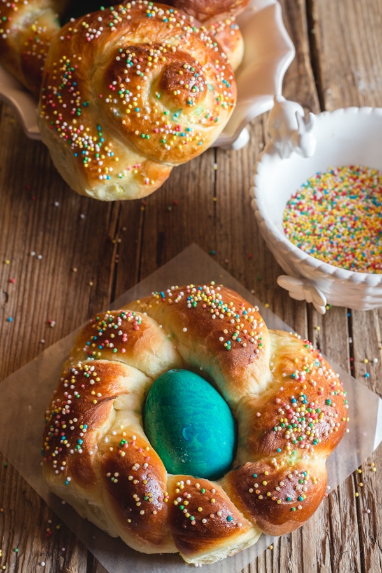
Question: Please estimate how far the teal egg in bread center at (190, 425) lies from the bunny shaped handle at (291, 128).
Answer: Approximately 16.0 centimetres.

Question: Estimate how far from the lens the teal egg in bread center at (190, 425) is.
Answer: About 44.1 centimetres from the camera.

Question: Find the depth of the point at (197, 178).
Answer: Its depth is about 57.2 centimetres.

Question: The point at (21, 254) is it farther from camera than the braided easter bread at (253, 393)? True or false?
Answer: true

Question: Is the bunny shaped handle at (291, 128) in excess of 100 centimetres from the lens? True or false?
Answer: false

